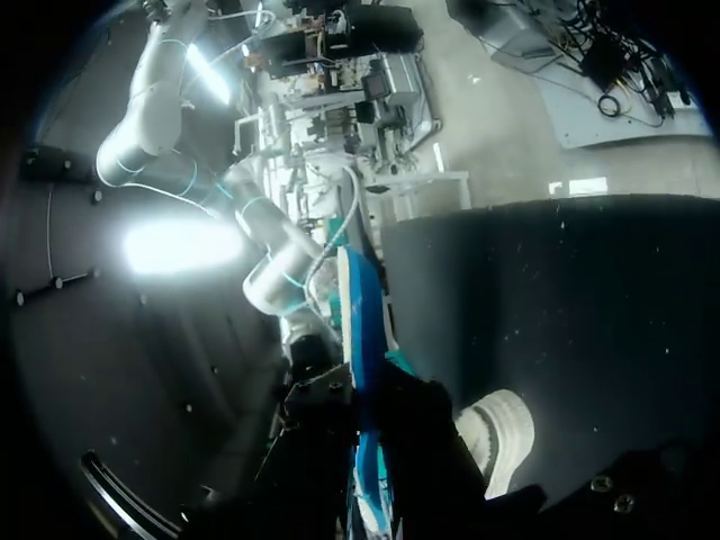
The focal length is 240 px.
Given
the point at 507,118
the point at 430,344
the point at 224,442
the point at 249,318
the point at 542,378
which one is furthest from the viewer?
the point at 249,318

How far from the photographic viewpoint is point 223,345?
3428mm

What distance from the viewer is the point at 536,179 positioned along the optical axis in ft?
2.432

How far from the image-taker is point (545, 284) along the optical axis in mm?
130

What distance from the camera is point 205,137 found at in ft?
10.983

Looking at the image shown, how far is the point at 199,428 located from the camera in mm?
2121

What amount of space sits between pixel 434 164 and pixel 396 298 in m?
1.419

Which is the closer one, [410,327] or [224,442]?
[410,327]

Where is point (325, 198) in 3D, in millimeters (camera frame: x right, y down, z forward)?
(-738, -1418, 4068)

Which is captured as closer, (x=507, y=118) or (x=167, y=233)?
(x=507, y=118)

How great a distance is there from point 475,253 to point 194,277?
153.09 inches

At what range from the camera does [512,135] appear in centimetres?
78.1

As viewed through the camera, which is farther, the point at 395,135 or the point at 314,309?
the point at 395,135

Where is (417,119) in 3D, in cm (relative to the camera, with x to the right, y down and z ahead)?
(38.6, -119.1, 148.1)

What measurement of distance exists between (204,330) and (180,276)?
3.021 feet

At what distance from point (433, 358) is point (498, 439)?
10.44 inches

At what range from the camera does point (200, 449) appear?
1.933m

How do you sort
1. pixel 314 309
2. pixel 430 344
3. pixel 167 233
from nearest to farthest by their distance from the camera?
pixel 430 344 → pixel 314 309 → pixel 167 233

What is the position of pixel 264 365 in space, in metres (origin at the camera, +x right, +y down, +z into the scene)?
(-2.269, 1.951, 4.704)

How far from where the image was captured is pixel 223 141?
13.329 ft

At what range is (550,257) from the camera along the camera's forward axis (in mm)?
121

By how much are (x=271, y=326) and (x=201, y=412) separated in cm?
344.5

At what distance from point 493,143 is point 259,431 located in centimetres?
458.6
